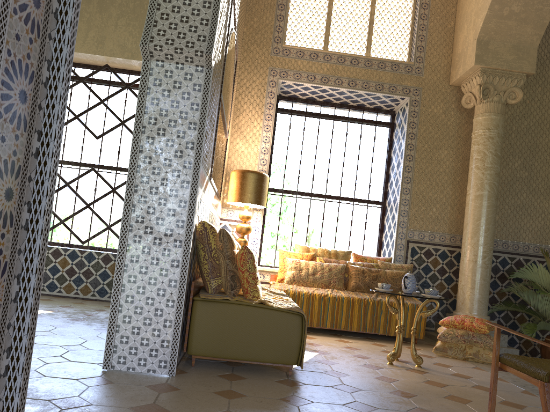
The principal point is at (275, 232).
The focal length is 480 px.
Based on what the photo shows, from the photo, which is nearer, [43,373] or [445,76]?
[43,373]

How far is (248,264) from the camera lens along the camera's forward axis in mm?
5253

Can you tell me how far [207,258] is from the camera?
533cm

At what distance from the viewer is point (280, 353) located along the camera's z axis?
5.10 m

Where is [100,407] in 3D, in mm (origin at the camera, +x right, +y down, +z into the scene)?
(-1319, 1325, 3598)

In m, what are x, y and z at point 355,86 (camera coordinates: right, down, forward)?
(1.69, -3.08, 10.03)

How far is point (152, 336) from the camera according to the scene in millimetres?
4653

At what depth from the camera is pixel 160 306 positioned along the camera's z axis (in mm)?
4671

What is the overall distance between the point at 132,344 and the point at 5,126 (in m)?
3.89

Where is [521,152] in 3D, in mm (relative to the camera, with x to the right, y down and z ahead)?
(5292, -1727, 10197)

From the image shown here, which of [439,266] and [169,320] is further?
[439,266]

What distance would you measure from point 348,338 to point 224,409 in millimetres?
4855

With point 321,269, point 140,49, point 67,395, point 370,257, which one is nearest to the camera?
point 67,395

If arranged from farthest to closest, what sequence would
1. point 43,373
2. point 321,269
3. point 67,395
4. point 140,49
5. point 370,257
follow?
1. point 370,257
2. point 321,269
3. point 140,49
4. point 43,373
5. point 67,395

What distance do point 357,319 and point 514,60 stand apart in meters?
5.81

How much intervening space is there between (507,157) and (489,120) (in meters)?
1.37

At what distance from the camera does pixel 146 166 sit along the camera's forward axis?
186 inches

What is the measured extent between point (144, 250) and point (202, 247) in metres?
0.81

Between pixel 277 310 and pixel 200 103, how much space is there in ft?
7.55

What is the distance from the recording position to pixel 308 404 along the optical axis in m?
4.24

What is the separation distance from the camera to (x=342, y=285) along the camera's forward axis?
9.06m

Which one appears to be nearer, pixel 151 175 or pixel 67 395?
pixel 67 395

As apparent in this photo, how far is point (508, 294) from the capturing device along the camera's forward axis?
10.1 metres
